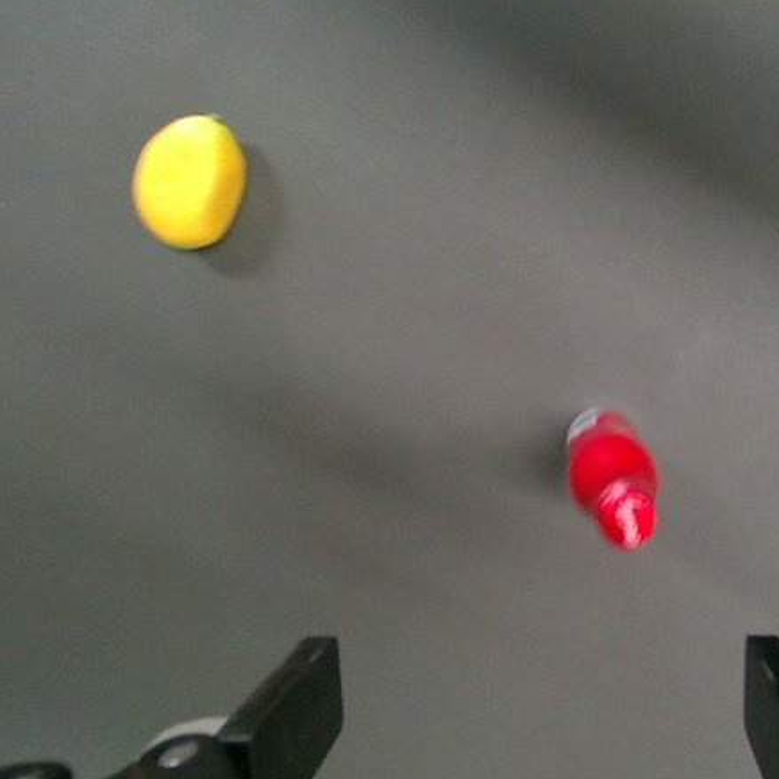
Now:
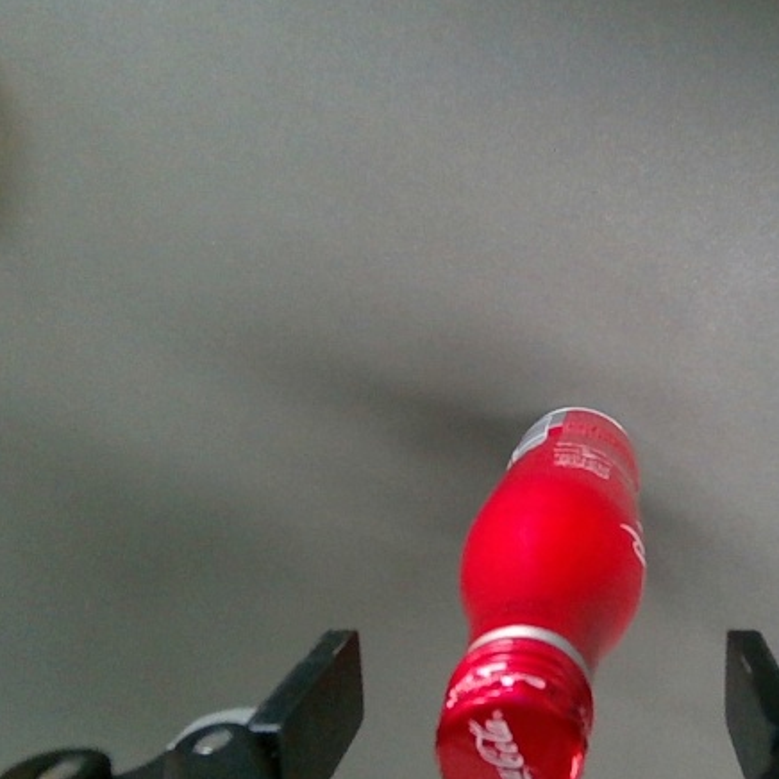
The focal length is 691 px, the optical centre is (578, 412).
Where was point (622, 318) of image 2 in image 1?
[630, 368]
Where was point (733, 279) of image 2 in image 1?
[694, 352]
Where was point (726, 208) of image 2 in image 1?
[693, 312]
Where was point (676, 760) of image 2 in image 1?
[637, 639]
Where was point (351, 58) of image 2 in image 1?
[489, 205]
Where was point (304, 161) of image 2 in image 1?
[453, 259]
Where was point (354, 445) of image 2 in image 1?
[461, 430]
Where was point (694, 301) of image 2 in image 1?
[671, 362]
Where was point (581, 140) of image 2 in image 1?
[616, 266]
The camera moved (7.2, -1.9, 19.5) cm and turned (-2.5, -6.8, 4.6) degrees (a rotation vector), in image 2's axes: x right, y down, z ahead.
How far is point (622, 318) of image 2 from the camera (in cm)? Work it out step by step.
Match in image 1: (630, 368)
Lens distortion: small
Corrected for the turn = (630, 368) rotated by (2.5, 6.8, -4.6) degrees = (709, 329)
Parallax in x = 709 − 622 = 87 px
Pixels from centre = 709 − 578 = 131 px
Depth = (focal length × move right − pixels from centre × move ahead) ÷ parallax = (691 × 7.2 − 131 × 19.5) ÷ 87 = (4975.2 − 2554.5) ÷ 87 = 2420.7 ÷ 87 = 27.8 cm
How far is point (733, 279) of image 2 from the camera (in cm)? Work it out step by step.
Match in image 1: (694, 352)
Lens distortion: small
Corrected for the turn = (694, 352) rotated by (2.5, 6.8, -4.6) degrees = (775, 307)
Parallax in x = 775 − 733 = 42 px
Pixels from centre = 775 − 578 = 197 px
Depth = (focal length × move right − pixels from centre × move ahead) ÷ parallax = (691 × 7.2 − 197 × 19.5) ÷ 42 = (4975.2 − 3841.5) ÷ 42 = 1133.7 ÷ 42 = 27.0 cm
